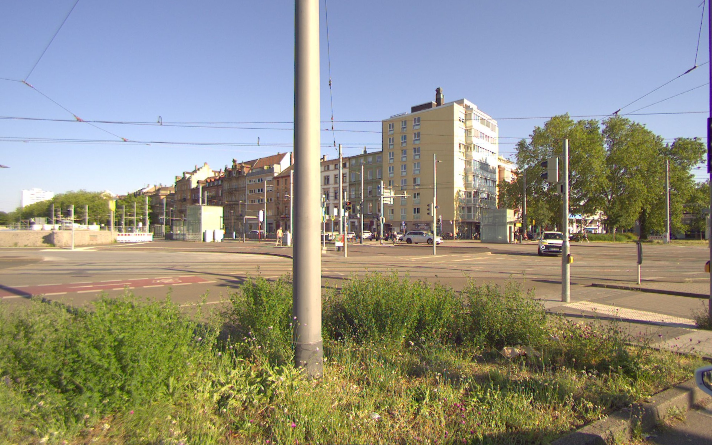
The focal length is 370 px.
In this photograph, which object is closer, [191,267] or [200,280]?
[200,280]

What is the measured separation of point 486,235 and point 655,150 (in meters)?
41.1

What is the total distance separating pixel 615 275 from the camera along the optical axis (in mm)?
11989

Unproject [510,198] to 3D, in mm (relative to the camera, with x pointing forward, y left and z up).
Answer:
(59468, -24680, 4227)

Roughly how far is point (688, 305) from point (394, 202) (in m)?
63.8

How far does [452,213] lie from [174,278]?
56579 millimetres

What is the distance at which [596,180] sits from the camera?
186 ft

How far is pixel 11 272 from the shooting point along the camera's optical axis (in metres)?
12.4

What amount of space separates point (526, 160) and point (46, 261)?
2639 inches

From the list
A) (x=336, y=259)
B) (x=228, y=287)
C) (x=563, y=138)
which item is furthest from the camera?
(x=336, y=259)

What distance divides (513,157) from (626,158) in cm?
1667

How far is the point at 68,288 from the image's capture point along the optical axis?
902 centimetres

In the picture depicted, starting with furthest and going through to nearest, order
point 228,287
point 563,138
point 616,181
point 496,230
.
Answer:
point 616,181, point 496,230, point 228,287, point 563,138

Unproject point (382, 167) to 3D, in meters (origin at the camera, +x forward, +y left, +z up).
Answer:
(72.94, -4.70, 11.16)

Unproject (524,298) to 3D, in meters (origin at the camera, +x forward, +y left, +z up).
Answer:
(8.22, -3.72, -1.58)

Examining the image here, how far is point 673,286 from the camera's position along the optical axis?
917 centimetres

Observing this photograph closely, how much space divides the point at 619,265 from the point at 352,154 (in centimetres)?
6620

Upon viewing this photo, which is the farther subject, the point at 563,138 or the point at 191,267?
the point at 191,267

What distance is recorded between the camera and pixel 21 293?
8176 mm

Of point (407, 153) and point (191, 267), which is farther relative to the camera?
point (407, 153)

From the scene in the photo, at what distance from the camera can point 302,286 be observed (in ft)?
31.8

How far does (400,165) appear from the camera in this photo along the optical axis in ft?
232

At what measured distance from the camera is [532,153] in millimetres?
64697
